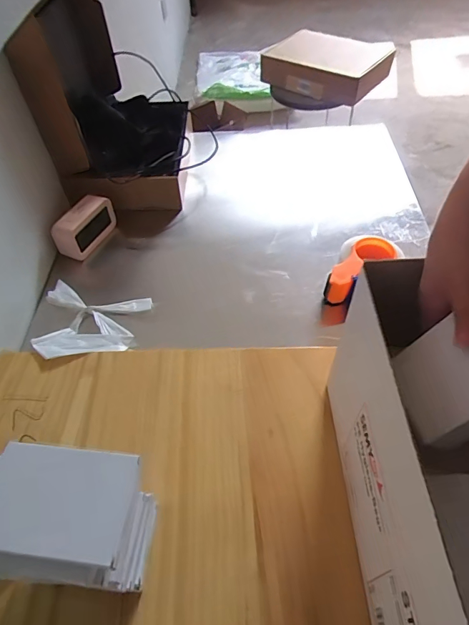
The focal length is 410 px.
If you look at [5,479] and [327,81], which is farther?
[327,81]

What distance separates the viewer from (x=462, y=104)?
2.094m

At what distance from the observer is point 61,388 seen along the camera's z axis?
24.08 inches

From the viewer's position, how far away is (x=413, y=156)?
6.403ft

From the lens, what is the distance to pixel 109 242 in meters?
0.918

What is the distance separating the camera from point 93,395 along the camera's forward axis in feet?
1.964

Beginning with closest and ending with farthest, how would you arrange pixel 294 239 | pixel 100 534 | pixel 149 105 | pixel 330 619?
1. pixel 100 534
2. pixel 330 619
3. pixel 294 239
4. pixel 149 105

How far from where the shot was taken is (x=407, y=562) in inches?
12.83

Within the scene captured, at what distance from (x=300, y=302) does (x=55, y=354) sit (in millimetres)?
437

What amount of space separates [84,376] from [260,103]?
2.148m

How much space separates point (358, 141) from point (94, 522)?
1.232m

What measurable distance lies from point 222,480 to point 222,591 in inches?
4.60

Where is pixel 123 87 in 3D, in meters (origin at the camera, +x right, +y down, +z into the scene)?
(-0.318, -0.644, 1.171)

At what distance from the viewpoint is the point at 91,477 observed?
0.357 m

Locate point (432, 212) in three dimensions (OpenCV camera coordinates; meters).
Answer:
(0.817, -0.412, 1.689)

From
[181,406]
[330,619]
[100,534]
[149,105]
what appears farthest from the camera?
[149,105]

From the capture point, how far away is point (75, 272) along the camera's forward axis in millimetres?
886

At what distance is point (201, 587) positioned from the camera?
0.457 m

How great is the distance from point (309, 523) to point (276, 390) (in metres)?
0.173

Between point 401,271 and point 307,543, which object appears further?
point 307,543

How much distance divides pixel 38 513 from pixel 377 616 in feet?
1.096

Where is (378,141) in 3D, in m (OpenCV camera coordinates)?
(0.430, -0.511, 1.221)

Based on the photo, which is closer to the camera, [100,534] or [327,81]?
[100,534]
